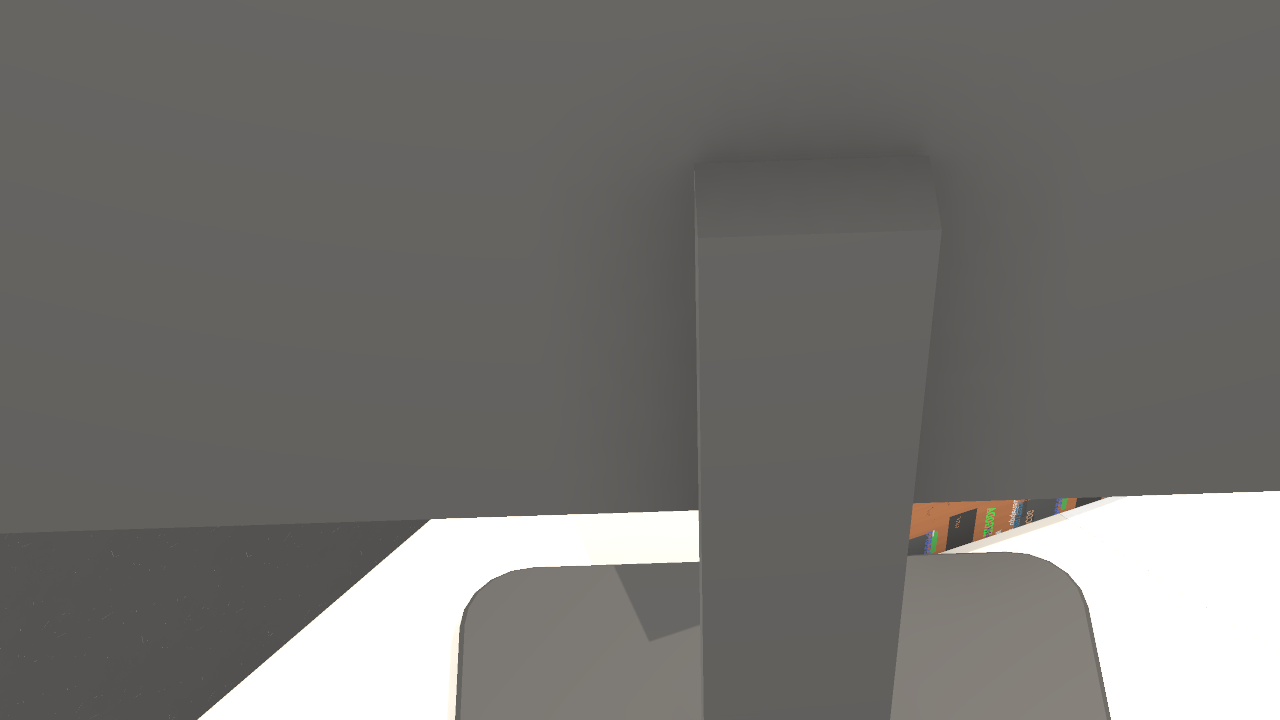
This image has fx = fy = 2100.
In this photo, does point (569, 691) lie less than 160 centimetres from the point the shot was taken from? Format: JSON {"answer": true}
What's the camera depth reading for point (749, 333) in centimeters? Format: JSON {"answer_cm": 49.7}
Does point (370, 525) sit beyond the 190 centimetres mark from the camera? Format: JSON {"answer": false}
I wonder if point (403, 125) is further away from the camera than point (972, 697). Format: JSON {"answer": false}
